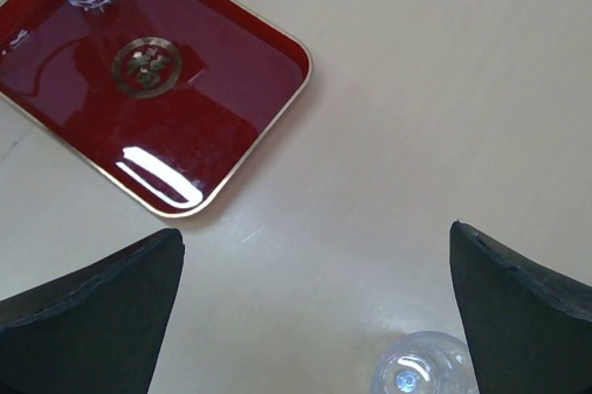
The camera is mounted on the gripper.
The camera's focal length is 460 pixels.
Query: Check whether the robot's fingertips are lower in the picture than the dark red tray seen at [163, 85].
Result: Yes.
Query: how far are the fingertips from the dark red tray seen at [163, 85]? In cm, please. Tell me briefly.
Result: The fingertips are 26.2 centimetres from the dark red tray.
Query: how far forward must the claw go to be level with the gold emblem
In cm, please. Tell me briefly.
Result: Looks like 22.2 centimetres.
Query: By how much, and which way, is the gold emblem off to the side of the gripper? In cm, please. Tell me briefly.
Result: 13.9 centimetres to the left or so.
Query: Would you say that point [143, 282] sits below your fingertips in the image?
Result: Yes.
